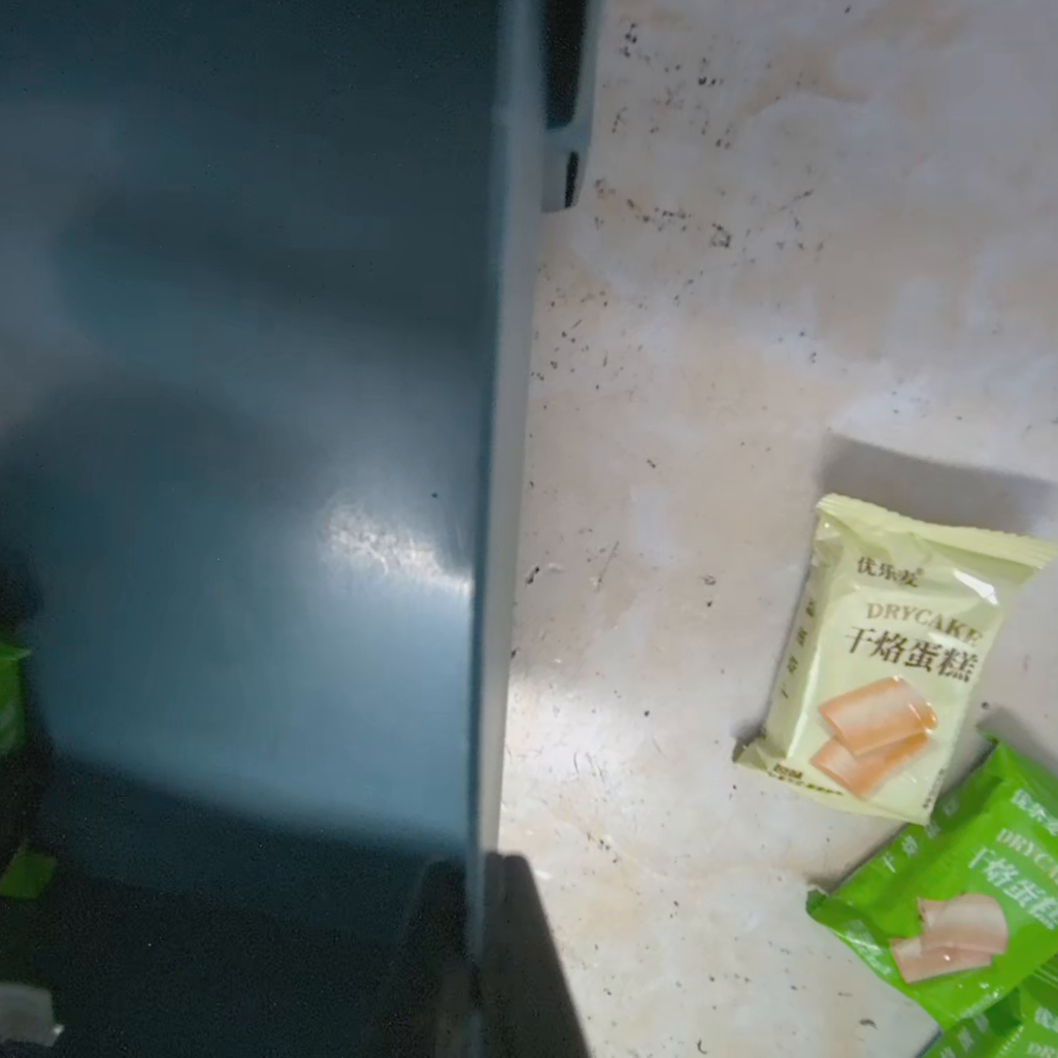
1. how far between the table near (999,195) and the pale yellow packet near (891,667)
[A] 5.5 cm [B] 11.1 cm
B
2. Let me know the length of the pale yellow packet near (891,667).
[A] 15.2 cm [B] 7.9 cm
B
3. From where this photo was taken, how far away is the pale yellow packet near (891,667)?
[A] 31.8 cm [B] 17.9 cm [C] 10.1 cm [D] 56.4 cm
B
